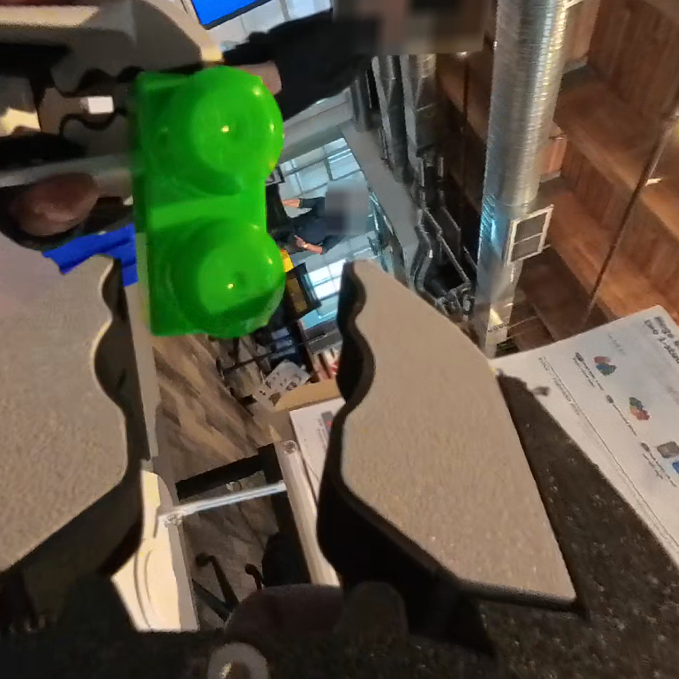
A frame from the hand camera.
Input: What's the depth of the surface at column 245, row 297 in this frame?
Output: 12.0 cm.
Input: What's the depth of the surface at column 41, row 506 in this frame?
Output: 6.4 cm.
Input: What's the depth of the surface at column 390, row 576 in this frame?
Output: 7.3 cm.
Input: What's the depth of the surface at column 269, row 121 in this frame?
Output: 11.3 cm.
